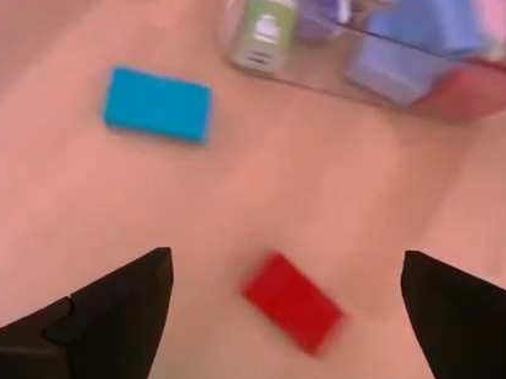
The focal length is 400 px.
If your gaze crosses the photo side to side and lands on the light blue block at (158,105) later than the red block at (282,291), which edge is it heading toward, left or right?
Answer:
Left
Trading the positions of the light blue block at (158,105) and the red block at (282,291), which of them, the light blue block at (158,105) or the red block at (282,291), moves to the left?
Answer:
The red block
